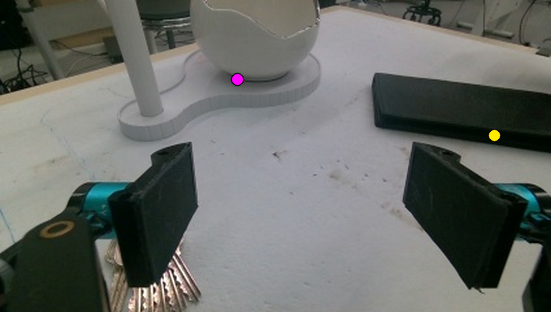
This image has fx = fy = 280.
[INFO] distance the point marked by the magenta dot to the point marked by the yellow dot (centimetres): 25.7
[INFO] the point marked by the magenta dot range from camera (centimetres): 31.3
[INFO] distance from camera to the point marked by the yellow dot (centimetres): 25.3
